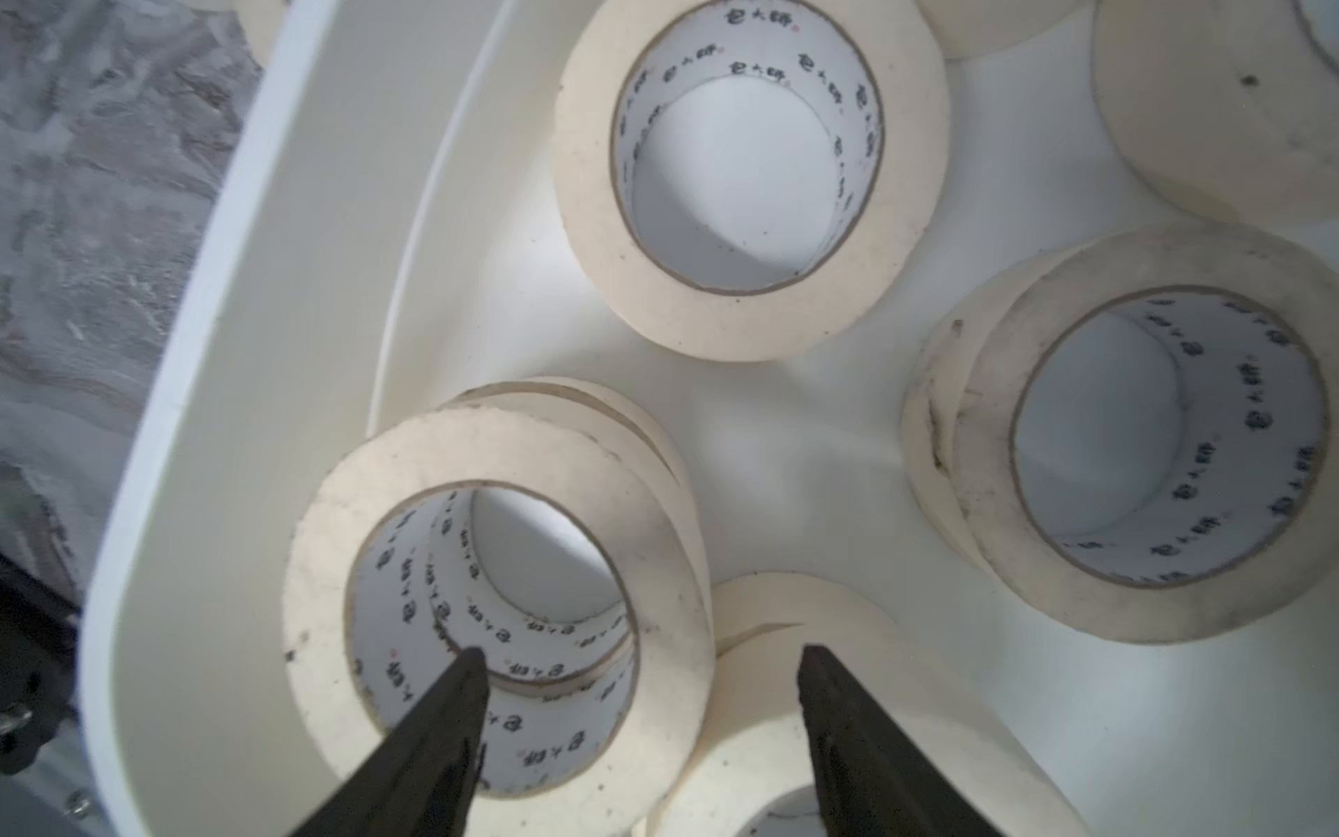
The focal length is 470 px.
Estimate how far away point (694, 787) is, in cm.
12.1
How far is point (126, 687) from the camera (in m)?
0.124
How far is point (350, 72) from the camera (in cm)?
11.1
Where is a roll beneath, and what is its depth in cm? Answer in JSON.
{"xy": [602, 684], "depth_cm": 14.8}
